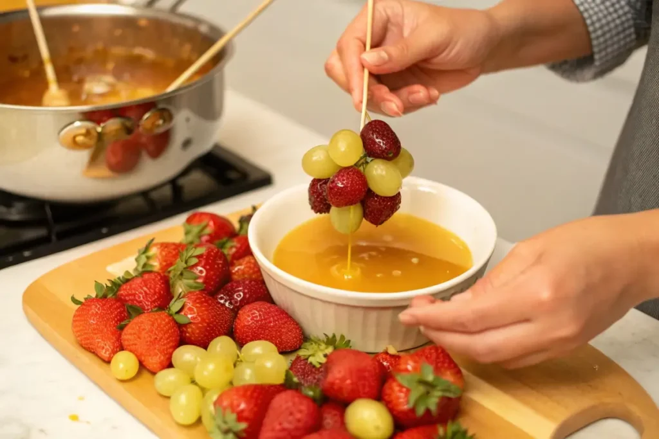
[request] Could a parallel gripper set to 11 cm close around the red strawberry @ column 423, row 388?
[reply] Yep
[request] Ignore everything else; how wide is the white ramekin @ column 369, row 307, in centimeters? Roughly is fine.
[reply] Approximately 14 cm
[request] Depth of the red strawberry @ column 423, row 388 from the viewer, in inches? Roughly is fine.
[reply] Approximately 25 in
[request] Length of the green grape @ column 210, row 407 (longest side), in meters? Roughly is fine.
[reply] Approximately 0.02 m
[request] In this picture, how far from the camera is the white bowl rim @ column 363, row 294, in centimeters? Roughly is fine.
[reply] Approximately 68 cm
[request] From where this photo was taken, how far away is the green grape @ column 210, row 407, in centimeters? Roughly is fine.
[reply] Approximately 65 cm
